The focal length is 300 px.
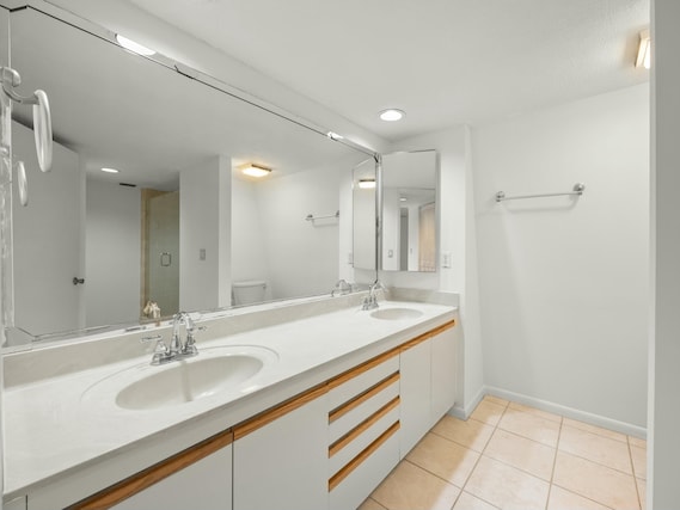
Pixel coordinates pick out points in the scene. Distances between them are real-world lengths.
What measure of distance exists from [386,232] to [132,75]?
1.81m

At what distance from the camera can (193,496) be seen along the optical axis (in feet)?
2.49

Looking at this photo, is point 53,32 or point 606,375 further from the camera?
point 606,375

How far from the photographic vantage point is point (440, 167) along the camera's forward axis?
233cm

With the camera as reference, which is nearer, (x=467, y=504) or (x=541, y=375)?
(x=467, y=504)

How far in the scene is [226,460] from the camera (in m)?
0.83

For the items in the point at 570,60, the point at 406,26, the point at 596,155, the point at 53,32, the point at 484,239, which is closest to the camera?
the point at 53,32

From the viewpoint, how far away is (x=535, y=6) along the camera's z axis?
1142mm

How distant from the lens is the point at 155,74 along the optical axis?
4.06 ft

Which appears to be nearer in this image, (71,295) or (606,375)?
(71,295)

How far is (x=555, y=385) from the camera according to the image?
84.3 inches

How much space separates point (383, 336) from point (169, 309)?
0.96 meters

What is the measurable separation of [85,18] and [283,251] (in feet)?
3.97

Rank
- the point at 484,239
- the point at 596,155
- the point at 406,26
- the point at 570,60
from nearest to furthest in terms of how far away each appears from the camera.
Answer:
the point at 406,26 → the point at 570,60 → the point at 596,155 → the point at 484,239

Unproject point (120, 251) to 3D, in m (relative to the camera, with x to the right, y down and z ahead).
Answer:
(-0.88, -0.01, 1.24)

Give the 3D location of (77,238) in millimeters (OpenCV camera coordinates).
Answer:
(-987, -63, 1165)

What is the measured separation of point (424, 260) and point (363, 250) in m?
0.49

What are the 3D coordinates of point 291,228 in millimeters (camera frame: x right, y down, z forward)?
(-292, -159, 1835)

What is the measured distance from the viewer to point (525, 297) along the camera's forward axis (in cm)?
223

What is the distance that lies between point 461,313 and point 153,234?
2.01 meters

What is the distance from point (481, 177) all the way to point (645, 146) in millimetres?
938

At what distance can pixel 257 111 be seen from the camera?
1582 mm

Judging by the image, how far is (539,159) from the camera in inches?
83.6
